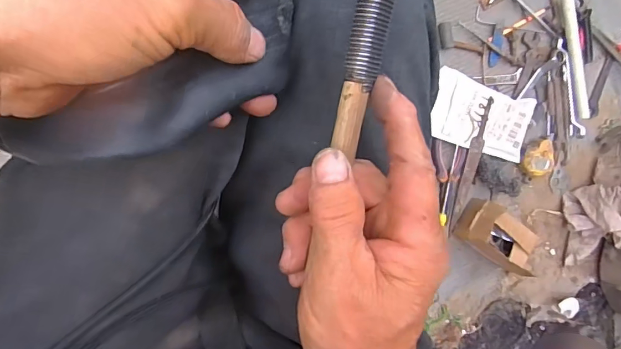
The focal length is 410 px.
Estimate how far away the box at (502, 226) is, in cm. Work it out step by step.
Edges: (457, 220), (533, 276)
Real size ≈ 17.4 cm
Size in pixels = √((533 - 457)² + (276 - 220)²) = 94 px
Distance from the camera = focal length × real size / size in pixels = 410 × 17.4 / 94 = 75.9 cm
